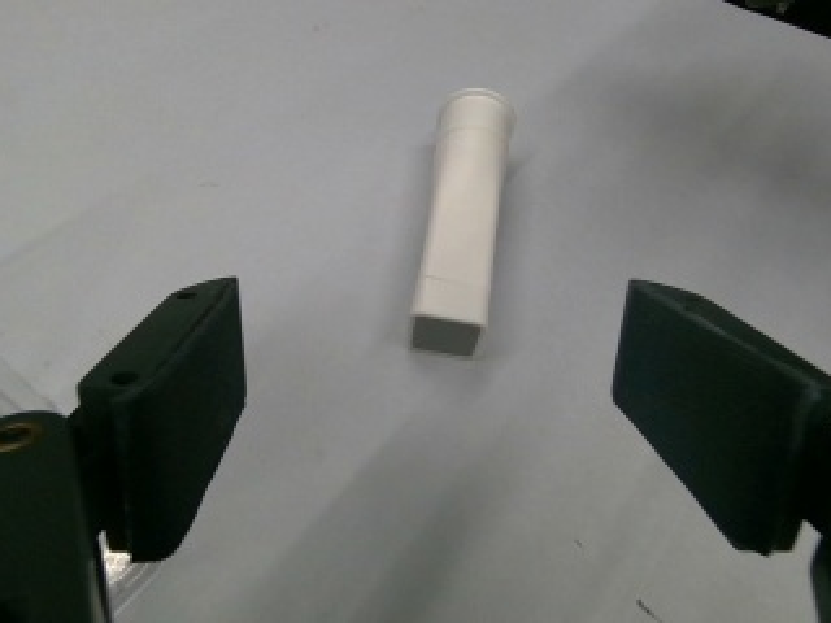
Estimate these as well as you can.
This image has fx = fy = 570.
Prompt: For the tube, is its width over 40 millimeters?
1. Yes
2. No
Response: 2.

